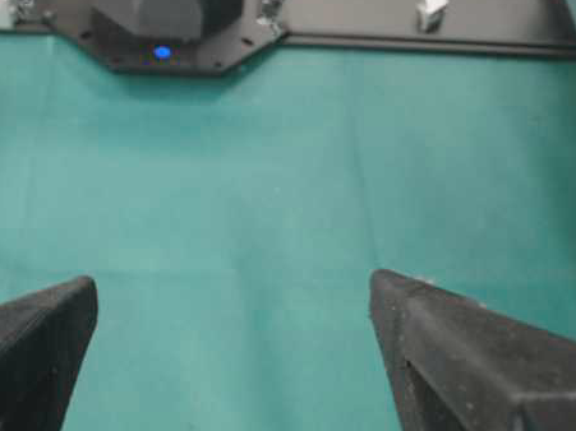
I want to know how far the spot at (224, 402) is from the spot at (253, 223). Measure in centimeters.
13.7 cm
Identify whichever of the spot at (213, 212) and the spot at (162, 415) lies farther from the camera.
the spot at (213, 212)
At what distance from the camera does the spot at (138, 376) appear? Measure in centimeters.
47.0 cm
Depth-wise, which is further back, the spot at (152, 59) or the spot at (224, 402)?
the spot at (152, 59)
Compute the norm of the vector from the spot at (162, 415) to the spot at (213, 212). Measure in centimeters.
15.6 cm
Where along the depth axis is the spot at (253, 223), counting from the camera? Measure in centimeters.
56.0 cm
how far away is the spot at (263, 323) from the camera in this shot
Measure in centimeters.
50.9 cm
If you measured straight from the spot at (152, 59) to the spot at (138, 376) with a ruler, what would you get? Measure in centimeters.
26.6 cm
